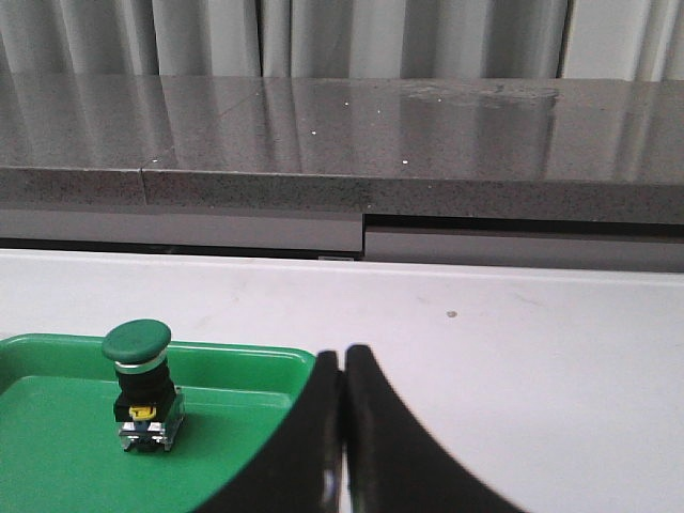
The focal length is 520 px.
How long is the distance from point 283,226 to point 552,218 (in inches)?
10.59

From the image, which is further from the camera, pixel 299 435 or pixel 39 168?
pixel 39 168

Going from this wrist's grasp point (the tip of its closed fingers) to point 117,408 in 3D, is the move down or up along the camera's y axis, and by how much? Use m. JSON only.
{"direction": "down", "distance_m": 0.066}

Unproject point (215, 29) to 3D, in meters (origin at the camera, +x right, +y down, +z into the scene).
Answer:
(-0.243, -0.424, 1.045)

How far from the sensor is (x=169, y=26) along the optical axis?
1030 mm

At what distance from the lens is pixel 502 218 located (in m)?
0.533

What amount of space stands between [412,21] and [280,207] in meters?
0.684

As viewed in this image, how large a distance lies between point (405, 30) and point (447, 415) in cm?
87.8

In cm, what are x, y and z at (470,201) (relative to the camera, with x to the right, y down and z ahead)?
(12.7, -4.1, 50.8)

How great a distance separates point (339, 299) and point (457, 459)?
0.198 meters

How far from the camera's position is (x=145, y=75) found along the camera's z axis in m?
1.100

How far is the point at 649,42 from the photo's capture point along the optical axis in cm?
100.4

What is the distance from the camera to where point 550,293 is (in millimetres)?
500

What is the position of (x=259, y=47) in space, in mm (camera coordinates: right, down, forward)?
(-161, -399, 1073)

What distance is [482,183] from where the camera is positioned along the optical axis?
1.637ft

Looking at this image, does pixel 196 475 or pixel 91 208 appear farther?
pixel 91 208

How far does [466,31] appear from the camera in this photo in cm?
104.9

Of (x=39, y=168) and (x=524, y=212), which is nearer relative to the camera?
(x=524, y=212)

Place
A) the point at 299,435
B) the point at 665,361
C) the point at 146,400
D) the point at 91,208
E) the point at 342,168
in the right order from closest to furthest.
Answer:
the point at 299,435 → the point at 146,400 → the point at 665,361 → the point at 342,168 → the point at 91,208

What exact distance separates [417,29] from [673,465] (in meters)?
0.926

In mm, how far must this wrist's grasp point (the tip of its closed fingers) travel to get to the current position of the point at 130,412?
240

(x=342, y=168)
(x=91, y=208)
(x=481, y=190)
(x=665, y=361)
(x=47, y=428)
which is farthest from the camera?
(x=91, y=208)

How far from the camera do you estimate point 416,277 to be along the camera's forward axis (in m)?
0.529

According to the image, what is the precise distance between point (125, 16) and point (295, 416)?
45.02 inches

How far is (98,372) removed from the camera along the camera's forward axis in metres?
0.395

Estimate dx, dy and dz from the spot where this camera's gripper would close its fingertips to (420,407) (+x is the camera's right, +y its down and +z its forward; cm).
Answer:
(5.4, 8.2, 25.2)

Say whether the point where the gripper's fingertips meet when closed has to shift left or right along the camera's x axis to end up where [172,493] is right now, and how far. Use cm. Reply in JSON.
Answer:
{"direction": "left", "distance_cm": 9.9}
